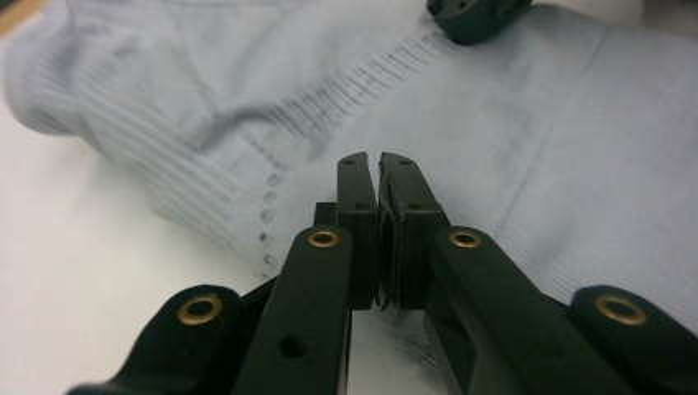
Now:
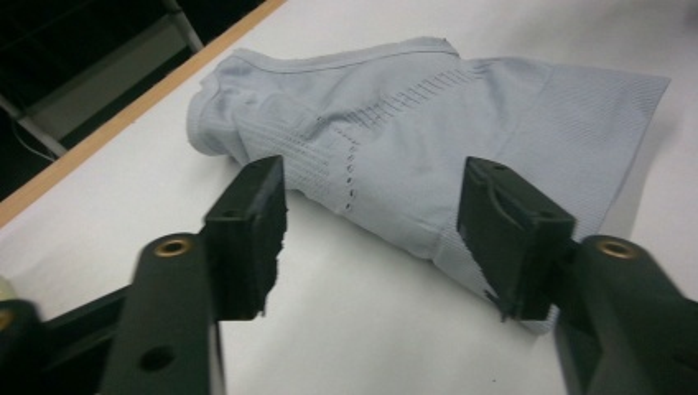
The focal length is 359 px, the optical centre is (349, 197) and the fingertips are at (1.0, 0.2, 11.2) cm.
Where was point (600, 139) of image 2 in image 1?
[679, 162]
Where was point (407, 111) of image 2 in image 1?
[369, 103]
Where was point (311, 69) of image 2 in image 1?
[226, 3]
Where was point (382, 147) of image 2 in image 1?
[324, 175]
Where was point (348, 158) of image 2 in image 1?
[264, 198]
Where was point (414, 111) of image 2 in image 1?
[380, 103]
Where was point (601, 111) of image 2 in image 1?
[685, 114]
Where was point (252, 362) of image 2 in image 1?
out of view
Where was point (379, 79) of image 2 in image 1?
[327, 42]
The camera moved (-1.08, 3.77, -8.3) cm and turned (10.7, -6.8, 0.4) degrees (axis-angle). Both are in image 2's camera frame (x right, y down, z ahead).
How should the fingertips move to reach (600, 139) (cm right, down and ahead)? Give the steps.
Match in image 1: (679, 162)
Lens distortion: small
Corrected for the turn = (679, 162) rotated by (-10.7, 6.8, -0.4) degrees = (767, 226)
Disparity in x = 767 - 600 = 167 px
Pixels from centre = 767 - 349 = 418 px
Depth = (focal length * move right - pixels from centre * move ahead) / disparity = (359 * (-1.08) - 418 * (-8.3)) / 167 = (-387.72 - (-3469.4)) / 167 = 3081.68 / 167 = 18.5 cm
Right of the camera ~ 13.1 cm
Down from the camera ~ -3.1 cm
From the fingertips = (right, down, depth) - fingertips = (13.1, -3.1, 18.5) - (1.0, 0.2, 11.2) = (12.1, -3.3, 7.3) cm
Would closing now pinch that exact spot? no
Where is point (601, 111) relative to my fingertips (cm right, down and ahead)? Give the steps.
Match in image 1: (685, 114)
Lens distortion: small
Corrected for the turn = (685, 114) rotated by (-10.7, 6.8, -0.4) degrees = (763, 174)
Disparity in x = 763 - 601 = 162 px
Pixels from centre = 763 - 349 = 414 px
Depth = (focal length * move right - pixels from centre * move ahead) / disparity = (359 * (-1.08) - 414 * (-8.3)) / 162 = (-387.72 - (-3436.2)) / 162 = 3048.48 / 162 = 18.8 cm
Right of the camera ~ 13.4 cm
Down from the camera ~ -4.6 cm
From the fingertips = (right, down, depth) - fingertips = (13.4, -4.6, 18.8) - (1.0, 0.2, 11.2) = (12.4, -4.8, 7.6) cm
Would closing now pinch that exact spot? no
